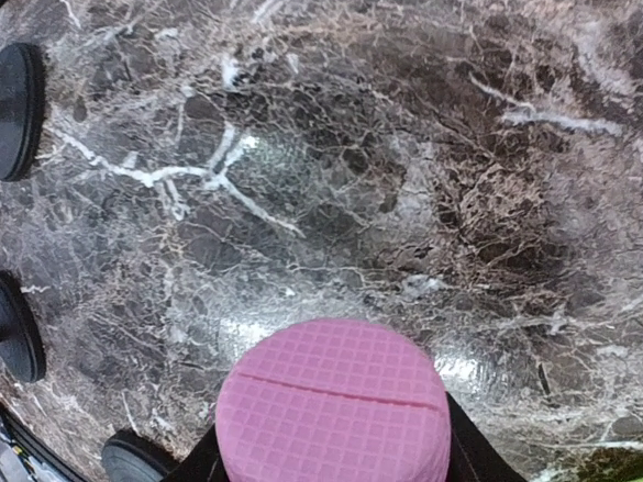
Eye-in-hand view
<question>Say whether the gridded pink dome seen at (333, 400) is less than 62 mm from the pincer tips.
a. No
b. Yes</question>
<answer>b. Yes</answer>
